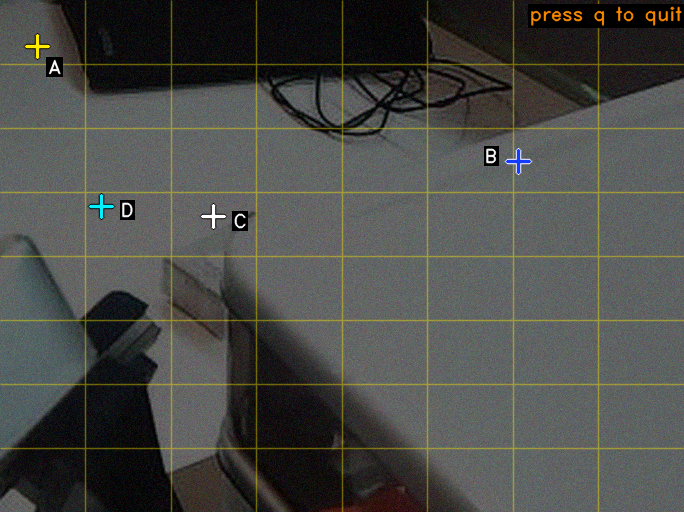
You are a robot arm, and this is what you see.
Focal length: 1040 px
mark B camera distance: 251 millimetres
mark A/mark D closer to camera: mark D
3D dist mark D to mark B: 465 millimetres
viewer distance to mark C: 673 millimetres
